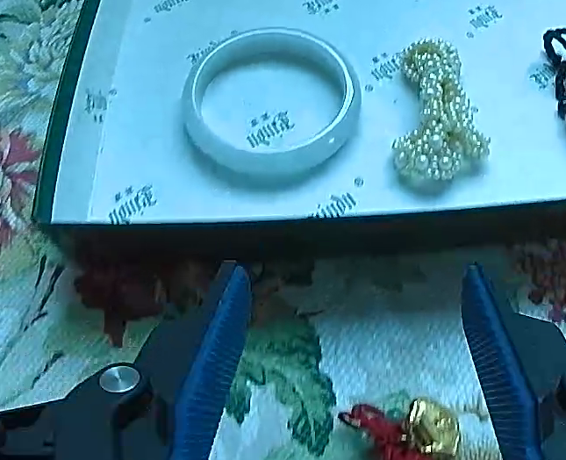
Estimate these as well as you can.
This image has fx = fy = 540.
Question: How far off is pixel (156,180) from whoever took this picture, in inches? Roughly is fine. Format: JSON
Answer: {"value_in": 8}

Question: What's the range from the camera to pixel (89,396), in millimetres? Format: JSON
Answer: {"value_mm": 78}

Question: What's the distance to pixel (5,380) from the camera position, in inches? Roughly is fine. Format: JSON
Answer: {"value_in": 7}

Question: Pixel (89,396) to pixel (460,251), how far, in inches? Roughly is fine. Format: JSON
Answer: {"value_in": 5}

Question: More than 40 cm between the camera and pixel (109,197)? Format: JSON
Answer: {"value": false}

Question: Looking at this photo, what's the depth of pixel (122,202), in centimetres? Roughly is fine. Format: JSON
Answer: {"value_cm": 19}

